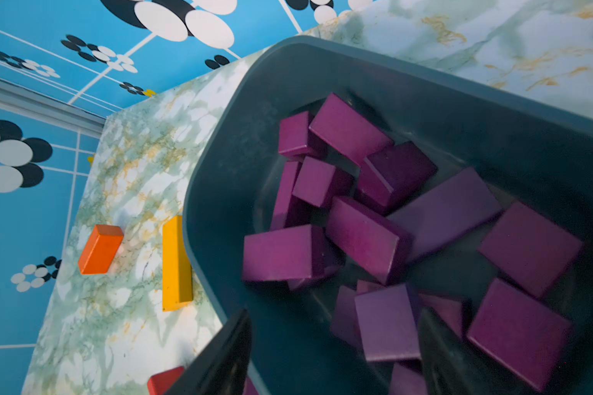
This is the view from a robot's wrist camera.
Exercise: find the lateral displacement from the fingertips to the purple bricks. right by 2.0cm
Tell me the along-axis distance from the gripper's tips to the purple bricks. about 5.9cm
